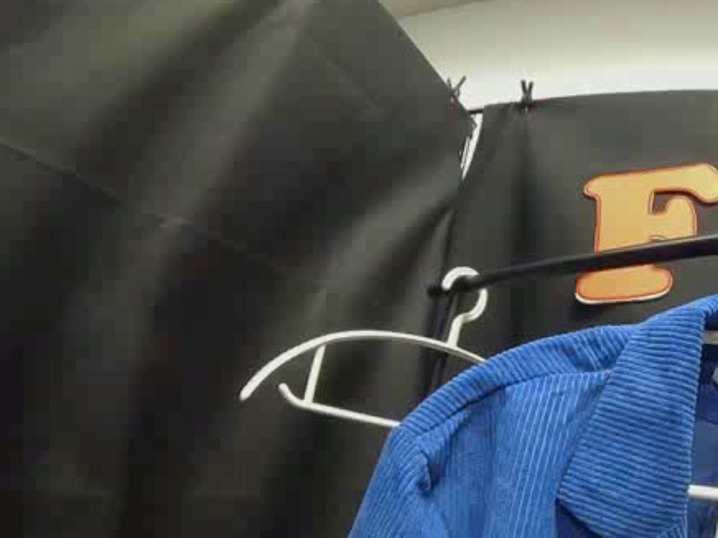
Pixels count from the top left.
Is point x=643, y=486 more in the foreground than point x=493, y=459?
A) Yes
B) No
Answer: A)
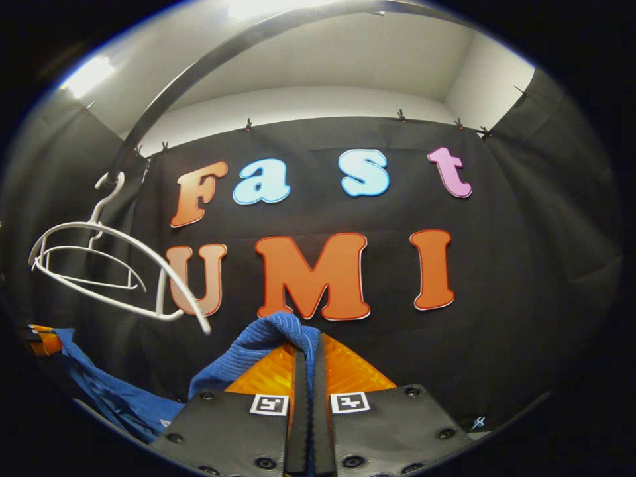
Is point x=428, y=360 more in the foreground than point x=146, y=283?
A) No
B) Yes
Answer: B)
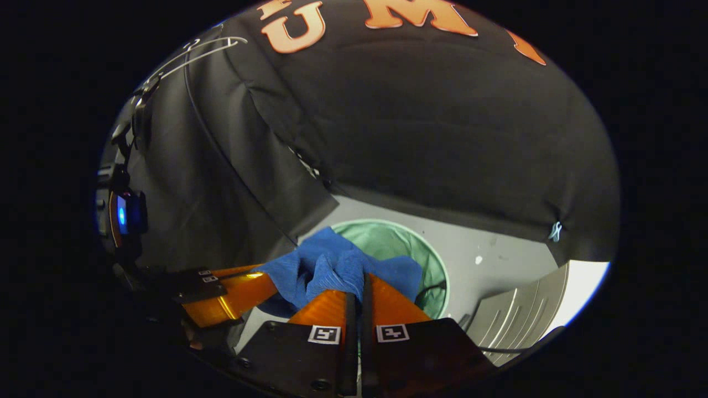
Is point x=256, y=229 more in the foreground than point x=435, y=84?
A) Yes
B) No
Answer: B)
